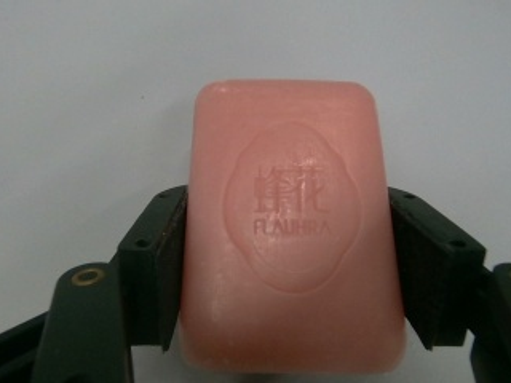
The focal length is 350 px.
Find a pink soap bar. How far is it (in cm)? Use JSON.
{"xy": [291, 308], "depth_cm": 7.6}
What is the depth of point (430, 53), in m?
0.137
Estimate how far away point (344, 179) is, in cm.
8.3
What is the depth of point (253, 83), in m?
0.092
